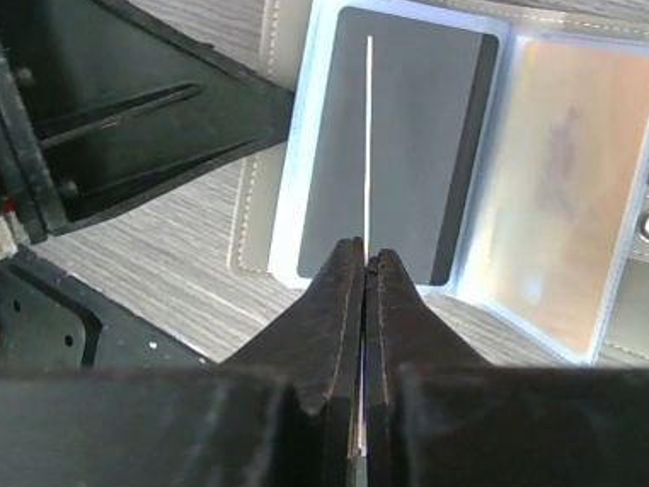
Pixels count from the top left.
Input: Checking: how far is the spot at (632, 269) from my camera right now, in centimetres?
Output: 21cm
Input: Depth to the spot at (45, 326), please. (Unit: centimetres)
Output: 35cm
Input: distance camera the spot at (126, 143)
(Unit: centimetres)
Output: 18cm
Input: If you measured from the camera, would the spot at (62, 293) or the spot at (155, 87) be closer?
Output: the spot at (155, 87)
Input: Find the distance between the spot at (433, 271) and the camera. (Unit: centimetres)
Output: 21cm
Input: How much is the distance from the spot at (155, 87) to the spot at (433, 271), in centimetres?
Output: 10cm
